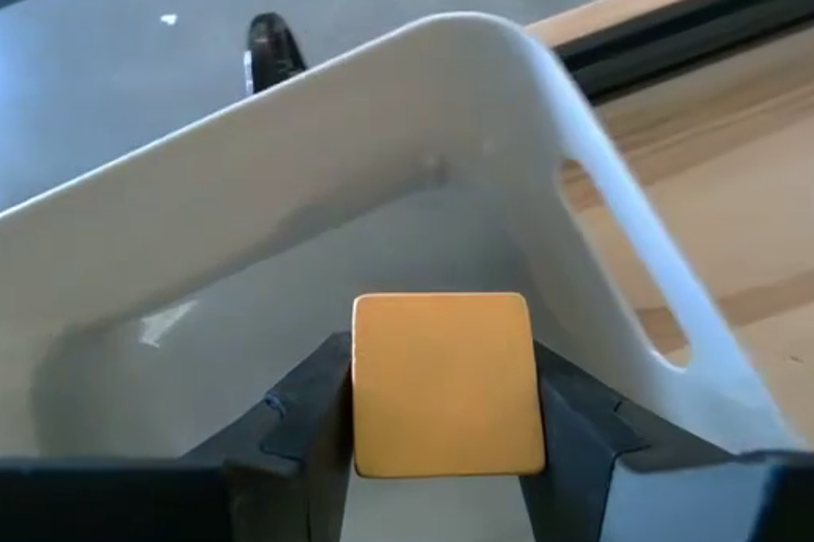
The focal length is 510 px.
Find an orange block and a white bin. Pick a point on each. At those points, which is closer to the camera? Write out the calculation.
Orange block: at (446, 387), depth ≈ 8.2 cm
White bin: at (358, 185), depth ≈ 18.3 cm
Compare the depths: 8.2 < 18.3
Closer: orange block
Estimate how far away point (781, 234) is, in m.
0.18
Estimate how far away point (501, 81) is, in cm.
13.9
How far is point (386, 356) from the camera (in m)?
0.08
